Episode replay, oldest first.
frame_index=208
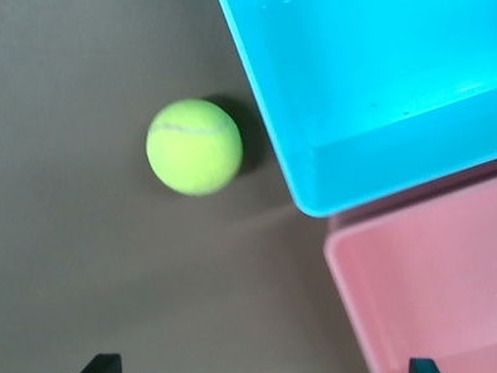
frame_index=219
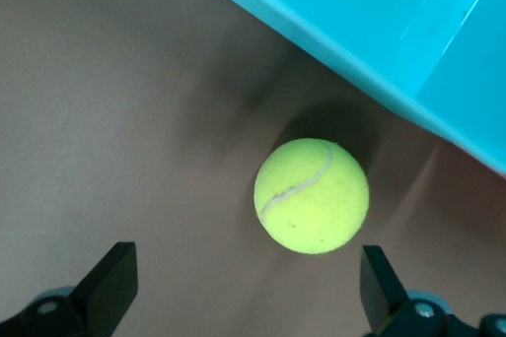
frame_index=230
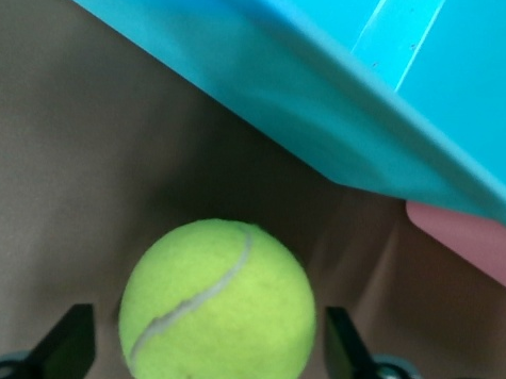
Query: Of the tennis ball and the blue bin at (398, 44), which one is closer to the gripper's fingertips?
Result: The tennis ball.
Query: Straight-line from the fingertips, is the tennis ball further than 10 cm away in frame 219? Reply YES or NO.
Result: NO.
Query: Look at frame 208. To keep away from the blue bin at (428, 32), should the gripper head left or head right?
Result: Left.
